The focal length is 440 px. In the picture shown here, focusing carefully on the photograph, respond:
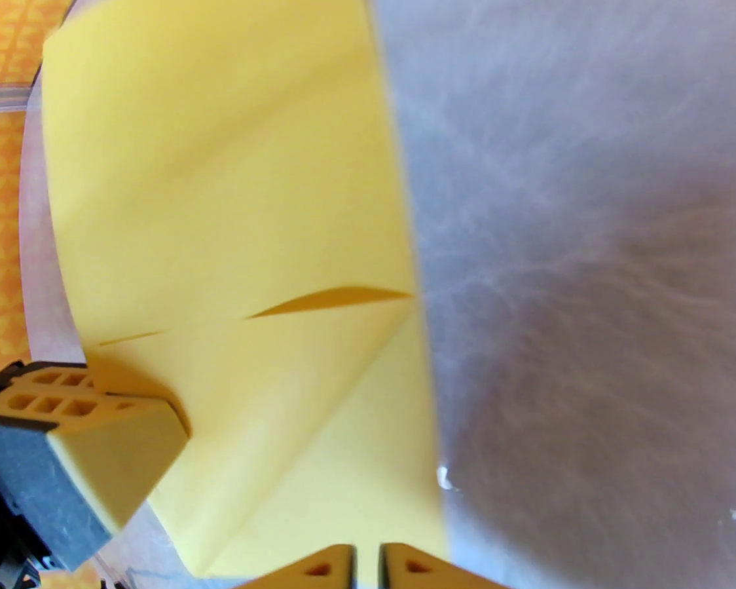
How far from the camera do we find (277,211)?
0.101 metres

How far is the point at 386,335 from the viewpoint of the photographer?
0.099 meters

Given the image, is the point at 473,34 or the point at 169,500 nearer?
the point at 473,34

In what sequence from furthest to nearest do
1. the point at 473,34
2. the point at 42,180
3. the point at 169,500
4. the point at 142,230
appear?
1. the point at 42,180
2. the point at 169,500
3. the point at 142,230
4. the point at 473,34

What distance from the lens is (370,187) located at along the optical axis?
0.320ft

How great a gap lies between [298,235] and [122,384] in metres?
0.068

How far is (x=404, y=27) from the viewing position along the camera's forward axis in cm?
8.9

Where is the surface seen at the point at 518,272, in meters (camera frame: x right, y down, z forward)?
(0.029, -0.004, 0.081)

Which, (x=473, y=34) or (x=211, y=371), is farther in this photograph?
(x=211, y=371)

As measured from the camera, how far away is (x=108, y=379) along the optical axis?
11.0cm

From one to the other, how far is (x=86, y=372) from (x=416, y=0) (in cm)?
14.8

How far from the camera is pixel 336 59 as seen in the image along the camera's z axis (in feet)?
0.315

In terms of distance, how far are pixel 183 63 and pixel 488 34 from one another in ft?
0.258

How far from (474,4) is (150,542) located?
0.343m

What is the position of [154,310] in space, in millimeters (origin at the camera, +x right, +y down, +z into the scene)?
(-57, 3, 107)

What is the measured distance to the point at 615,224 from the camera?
68 millimetres

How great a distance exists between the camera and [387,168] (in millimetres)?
96

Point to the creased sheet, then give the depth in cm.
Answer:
(228, 218), 10.2 cm
